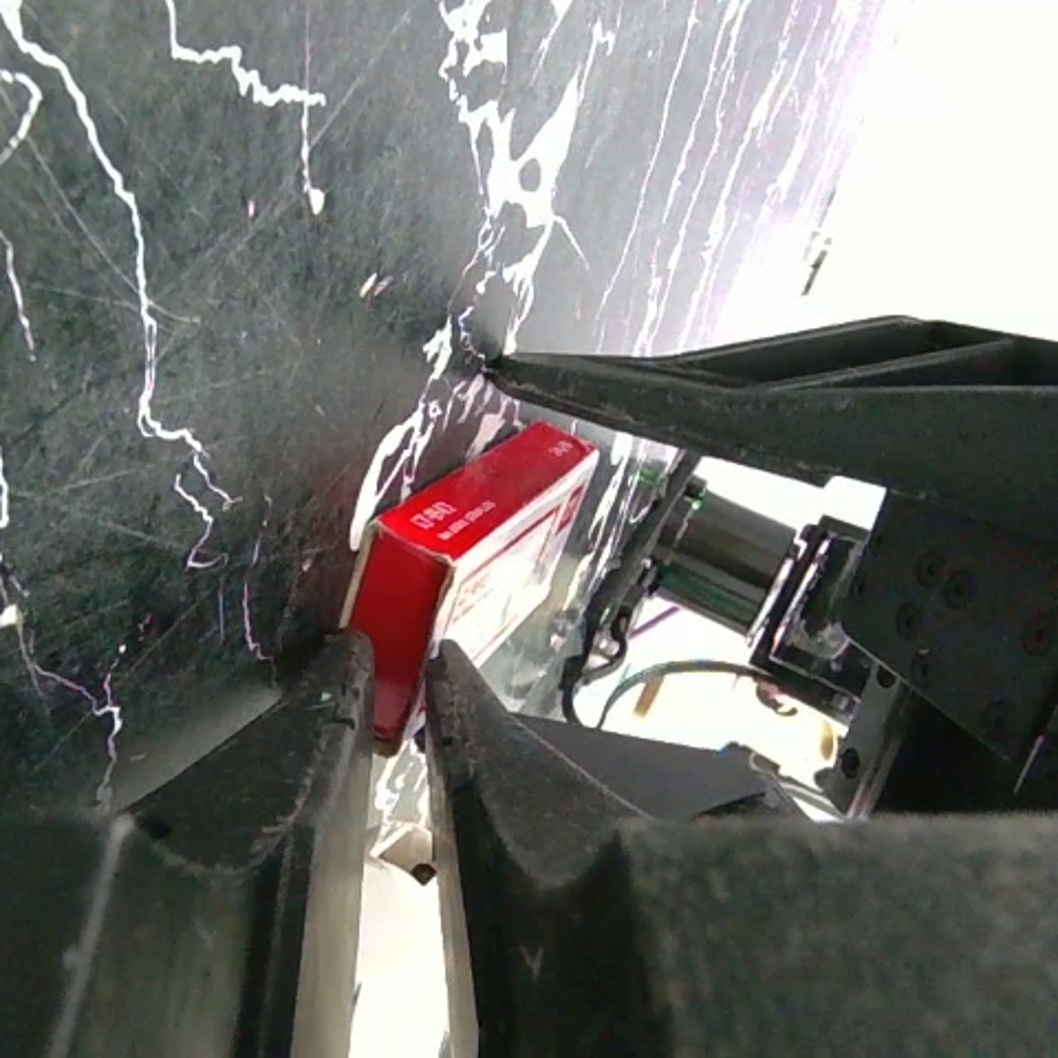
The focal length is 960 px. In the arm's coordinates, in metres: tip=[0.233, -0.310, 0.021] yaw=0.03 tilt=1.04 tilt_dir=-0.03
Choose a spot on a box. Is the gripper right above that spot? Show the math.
Box: pixel (457, 560)
Where the gripper would land: (395, 651)
Gap right in the image ≈ 0.010 m
Gap up in the image ≈ 0.016 m
Image right, in the arm's axes = (cos(yaw), sin(yaw)) = (cos(0.03), sin(0.03)) = (1.000, 0.030)
Image up, in the arm's axes = (-sin(yaw), cos(yaw)) = (-0.030, 1.000)
Move = gap right * image right + gap up * image up = 0.010 * (1.000, 0.030) + 0.016 * (-0.030, 1.000) = (0.010, 0.016) m
Target = tip + move = (0.233, -0.310) + (0.010, 0.016) = (0.243, -0.294) m
Length of the move = sqrt(0.010^2 + 0.016^2) = 0.019 m
Lined up (within 0.02 m)? 0.019 < 0.02, so yes
